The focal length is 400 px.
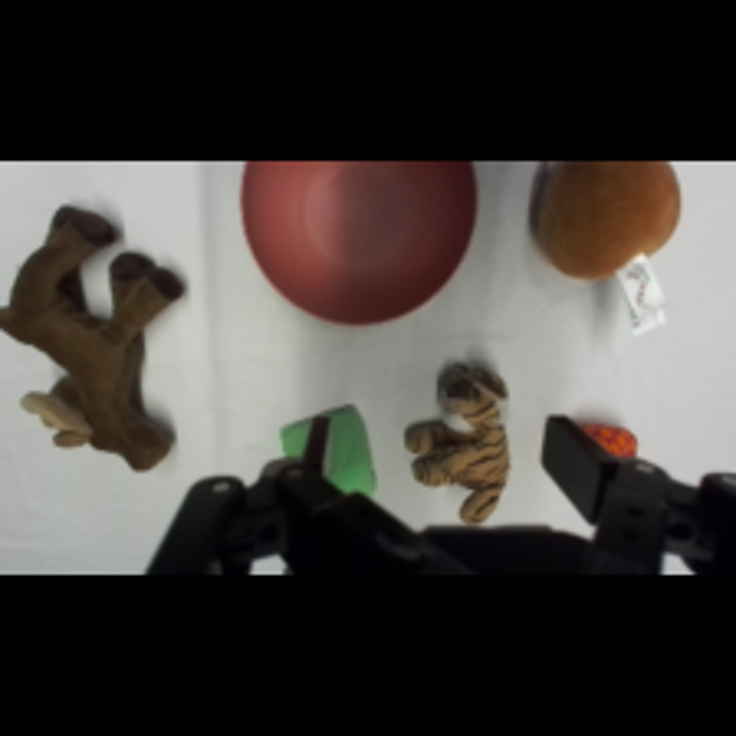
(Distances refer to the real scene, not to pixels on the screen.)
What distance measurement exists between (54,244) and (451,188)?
1.055 feet

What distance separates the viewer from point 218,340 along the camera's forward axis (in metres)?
0.384

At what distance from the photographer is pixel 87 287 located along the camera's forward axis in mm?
368

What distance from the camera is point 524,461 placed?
0.428 m

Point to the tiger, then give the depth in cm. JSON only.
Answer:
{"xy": [461, 441], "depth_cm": 37.0}

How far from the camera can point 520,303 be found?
37.6cm

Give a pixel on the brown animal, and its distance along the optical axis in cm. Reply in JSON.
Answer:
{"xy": [90, 336], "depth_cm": 33.6}

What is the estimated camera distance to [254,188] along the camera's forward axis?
30.3 centimetres

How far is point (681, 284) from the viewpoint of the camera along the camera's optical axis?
14.63 inches

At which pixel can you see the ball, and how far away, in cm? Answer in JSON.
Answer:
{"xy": [612, 438], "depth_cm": 37.0}

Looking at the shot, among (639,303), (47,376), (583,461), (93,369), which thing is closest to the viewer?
(583,461)

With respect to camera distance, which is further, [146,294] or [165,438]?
[165,438]

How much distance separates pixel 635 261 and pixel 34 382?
21.71 inches

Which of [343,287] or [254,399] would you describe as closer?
[343,287]

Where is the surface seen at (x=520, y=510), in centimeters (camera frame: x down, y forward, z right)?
(15.6, 44.7, 17.0)

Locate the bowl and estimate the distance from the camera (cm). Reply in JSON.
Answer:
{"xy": [359, 234], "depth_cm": 35.3}

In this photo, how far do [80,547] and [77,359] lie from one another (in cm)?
25.3

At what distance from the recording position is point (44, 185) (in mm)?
343

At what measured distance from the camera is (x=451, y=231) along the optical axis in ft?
1.057

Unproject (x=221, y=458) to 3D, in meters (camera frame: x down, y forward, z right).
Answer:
(0.091, 0.423, -0.157)

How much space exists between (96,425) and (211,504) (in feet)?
1.102
